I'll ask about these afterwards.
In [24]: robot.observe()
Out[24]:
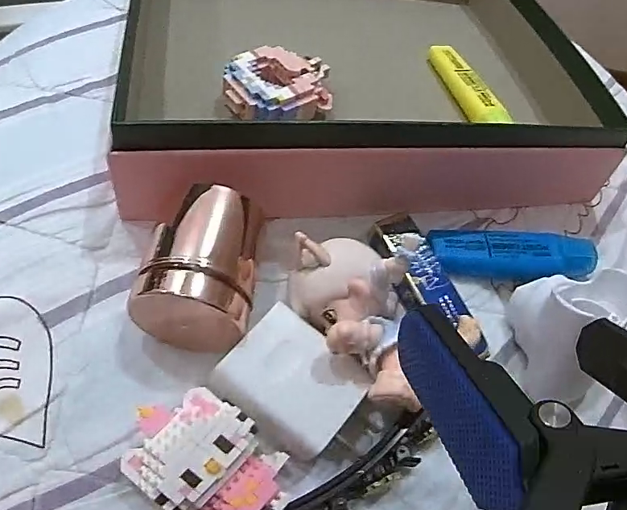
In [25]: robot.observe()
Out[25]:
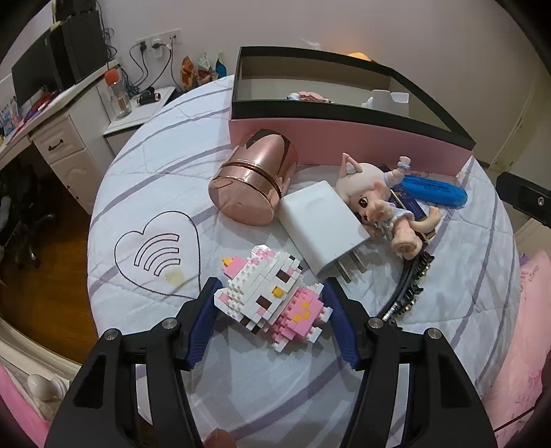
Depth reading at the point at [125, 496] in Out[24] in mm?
about 158 mm
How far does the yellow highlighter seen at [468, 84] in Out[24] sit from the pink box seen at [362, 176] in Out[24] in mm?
about 131 mm
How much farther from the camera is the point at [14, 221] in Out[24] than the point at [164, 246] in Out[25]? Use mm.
74 mm
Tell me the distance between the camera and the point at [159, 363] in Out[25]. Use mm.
about 53 mm
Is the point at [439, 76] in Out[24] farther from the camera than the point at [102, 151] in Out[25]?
nope
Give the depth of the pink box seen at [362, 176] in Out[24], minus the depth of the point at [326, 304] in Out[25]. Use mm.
118 mm
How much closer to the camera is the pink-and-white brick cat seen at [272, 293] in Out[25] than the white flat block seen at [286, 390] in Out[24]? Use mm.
80 mm
